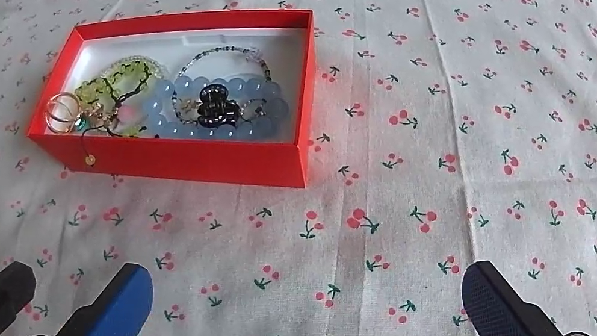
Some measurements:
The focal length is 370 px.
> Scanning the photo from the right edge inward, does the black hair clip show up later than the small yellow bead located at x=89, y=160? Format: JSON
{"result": "no"}
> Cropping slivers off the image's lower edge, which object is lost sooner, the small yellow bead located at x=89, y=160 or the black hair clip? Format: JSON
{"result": "the small yellow bead"}
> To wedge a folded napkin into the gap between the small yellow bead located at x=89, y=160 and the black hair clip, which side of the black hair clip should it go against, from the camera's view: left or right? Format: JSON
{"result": "left"}
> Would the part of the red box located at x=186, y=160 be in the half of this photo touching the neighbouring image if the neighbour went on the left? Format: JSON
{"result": "yes"}
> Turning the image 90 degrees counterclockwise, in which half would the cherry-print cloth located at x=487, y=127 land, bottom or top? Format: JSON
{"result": "top"}
